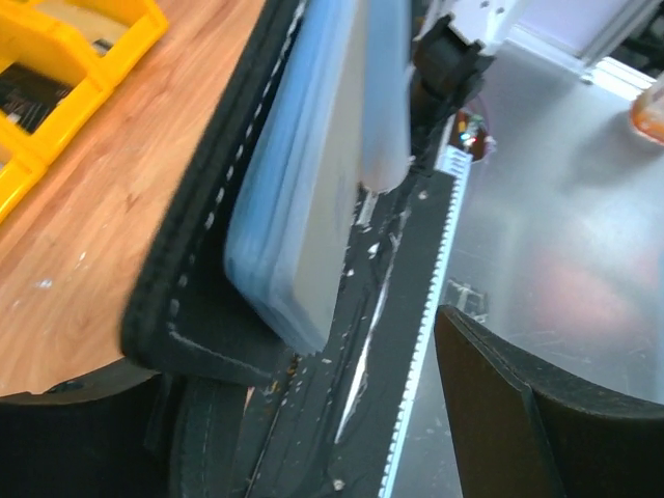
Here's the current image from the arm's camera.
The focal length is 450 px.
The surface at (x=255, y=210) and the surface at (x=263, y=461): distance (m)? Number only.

0.408

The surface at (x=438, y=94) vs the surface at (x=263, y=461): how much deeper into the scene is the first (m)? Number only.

0.134

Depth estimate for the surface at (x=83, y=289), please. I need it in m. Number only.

0.439

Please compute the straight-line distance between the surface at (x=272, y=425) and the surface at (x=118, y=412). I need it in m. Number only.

0.393

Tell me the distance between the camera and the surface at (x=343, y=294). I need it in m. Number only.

0.500

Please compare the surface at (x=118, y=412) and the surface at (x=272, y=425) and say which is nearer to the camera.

surface at (x=118, y=412)

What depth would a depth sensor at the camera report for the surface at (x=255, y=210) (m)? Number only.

0.067

